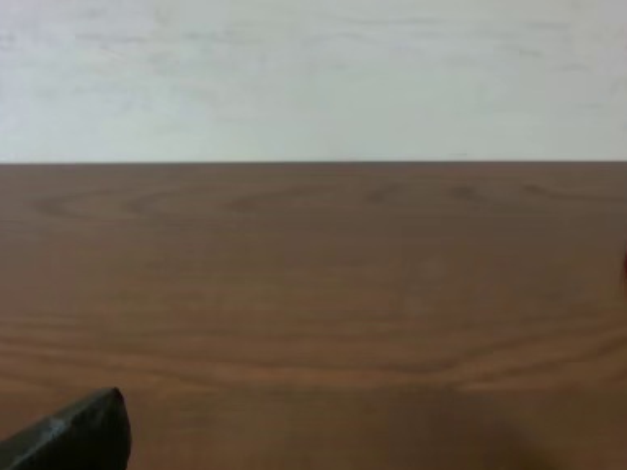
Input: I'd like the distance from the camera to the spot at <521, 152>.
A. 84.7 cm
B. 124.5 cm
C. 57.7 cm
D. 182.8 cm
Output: C
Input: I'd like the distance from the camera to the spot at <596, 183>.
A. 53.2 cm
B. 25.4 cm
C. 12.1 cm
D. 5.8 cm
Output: A
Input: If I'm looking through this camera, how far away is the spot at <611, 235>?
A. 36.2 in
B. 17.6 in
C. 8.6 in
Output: B
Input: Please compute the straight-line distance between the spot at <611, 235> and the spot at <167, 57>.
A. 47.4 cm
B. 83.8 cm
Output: A
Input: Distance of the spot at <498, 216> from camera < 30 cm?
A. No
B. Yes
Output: A
